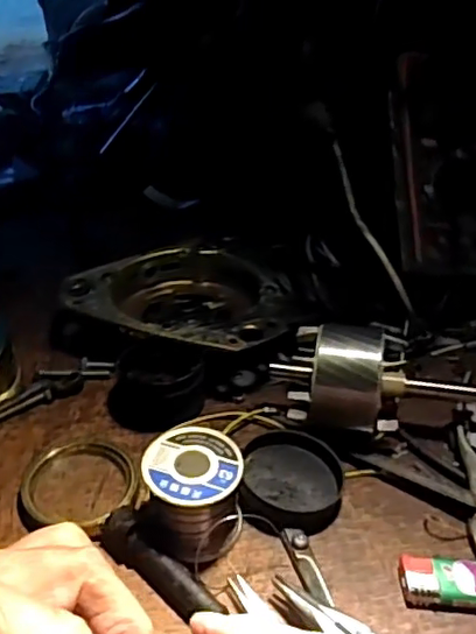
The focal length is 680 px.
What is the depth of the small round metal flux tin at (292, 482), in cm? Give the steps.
Edge pixels: (291, 429), (291, 528)
Physical size ≈ 5.7 cm
Size in pixels = 528 − 429 = 99 px
Distance from the camera = focal length × physical size ÷ size in pixels = 680 × 5.7 ÷ 99 = 39.2 cm
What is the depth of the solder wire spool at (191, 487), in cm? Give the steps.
Edge pixels: (192, 425), (192, 566)
Physical size ≈ 7.6 cm
Size in pixels = 566 − 425 = 141 px
Distance from the camera = focal length × physical size ÷ size in pixels = 680 × 7.6 ÷ 141 = 36.7 cm
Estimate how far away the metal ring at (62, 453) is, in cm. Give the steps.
Edge pixels: (18, 489), (138, 489)
Physical size ≈ 7.1 cm
Size in pixels = 138 − 18 = 120 px
Distance from the camera = focal length × physical size ÷ size in pixels = 680 × 7.1 ÷ 120 = 40.2 cm
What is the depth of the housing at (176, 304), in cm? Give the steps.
Edge pixels: (63, 280), (292, 325)
Physical size ≈ 18.0 cm
Size in pixels = √((292 − 63)² + (325 − 280)²) = 233 px
Distance from the camera = focal length × physical size ÷ size in pixels = 680 × 18.0 ÷ 233 = 52.5 cm
